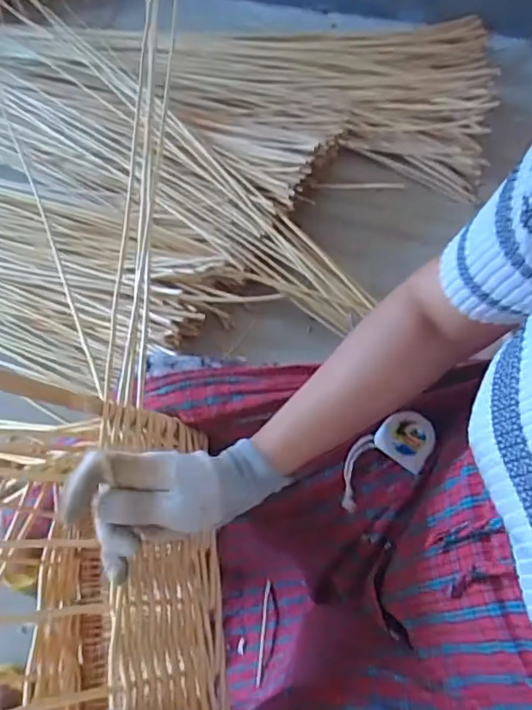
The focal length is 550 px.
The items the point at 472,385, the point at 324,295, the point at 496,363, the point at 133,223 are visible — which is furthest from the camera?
the point at 133,223

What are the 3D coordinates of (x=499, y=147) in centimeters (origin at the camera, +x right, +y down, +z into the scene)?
(50.7, -44.9, 119.8)

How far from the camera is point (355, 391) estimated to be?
1.571ft

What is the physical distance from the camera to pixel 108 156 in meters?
1.146

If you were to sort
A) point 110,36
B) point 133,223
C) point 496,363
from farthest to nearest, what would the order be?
point 110,36 → point 133,223 → point 496,363

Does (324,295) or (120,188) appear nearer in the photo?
(324,295)

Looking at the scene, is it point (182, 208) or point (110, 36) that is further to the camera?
point (110, 36)

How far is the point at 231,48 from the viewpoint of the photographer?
132.4cm

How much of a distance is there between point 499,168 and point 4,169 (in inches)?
41.50

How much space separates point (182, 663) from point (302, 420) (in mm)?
230

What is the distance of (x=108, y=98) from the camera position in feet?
4.060

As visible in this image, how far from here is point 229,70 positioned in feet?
4.280

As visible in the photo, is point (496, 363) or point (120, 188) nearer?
point (496, 363)

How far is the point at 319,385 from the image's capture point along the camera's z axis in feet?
1.586

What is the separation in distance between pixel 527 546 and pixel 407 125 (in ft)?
3.672

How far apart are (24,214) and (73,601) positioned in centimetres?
77.5

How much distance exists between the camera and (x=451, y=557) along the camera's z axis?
44.2cm

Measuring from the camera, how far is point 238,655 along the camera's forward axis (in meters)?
0.780

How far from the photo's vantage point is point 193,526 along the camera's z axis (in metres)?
0.436

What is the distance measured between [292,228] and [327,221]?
14.9 cm

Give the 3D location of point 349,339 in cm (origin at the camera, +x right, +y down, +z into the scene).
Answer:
(7.4, -1.3, 48.8)

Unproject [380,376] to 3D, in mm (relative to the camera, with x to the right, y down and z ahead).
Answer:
(98, 18, 476)

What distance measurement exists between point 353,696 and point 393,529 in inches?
5.74
